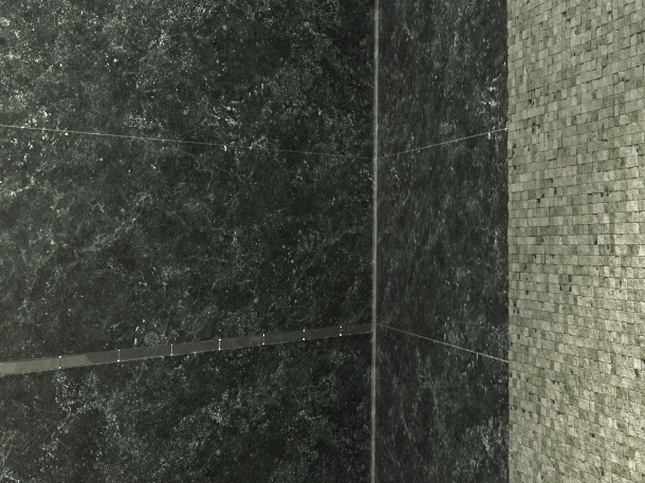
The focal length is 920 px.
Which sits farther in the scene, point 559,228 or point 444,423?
point 444,423

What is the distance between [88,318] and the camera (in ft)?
8.23

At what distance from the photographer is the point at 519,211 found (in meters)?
2.07

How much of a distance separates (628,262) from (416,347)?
1.19 meters

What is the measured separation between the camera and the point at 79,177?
2.48m

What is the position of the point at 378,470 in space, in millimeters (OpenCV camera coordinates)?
(184, 748, 3101)

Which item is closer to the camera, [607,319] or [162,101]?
[607,319]

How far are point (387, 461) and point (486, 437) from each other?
0.80m

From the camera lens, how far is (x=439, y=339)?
257 centimetres

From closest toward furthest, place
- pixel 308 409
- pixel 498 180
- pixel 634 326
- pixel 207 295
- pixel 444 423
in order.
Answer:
1. pixel 634 326
2. pixel 498 180
3. pixel 444 423
4. pixel 207 295
5. pixel 308 409

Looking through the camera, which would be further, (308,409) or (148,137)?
(308,409)

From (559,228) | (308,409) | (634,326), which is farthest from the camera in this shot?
(308,409)

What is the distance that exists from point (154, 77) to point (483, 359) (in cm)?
115

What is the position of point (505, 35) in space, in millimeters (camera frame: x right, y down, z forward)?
(427, -490, 2146)

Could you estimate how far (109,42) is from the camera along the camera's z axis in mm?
2526

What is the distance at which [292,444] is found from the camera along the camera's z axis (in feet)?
9.60

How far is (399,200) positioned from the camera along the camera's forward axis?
2904 mm

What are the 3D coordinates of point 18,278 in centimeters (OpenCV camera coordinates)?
(-69, 8, 240)

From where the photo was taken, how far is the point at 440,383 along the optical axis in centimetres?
256

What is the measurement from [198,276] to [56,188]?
1.49 ft

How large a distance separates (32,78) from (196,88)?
1.44 ft

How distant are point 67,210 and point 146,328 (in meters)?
0.37

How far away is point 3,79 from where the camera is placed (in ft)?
7.75
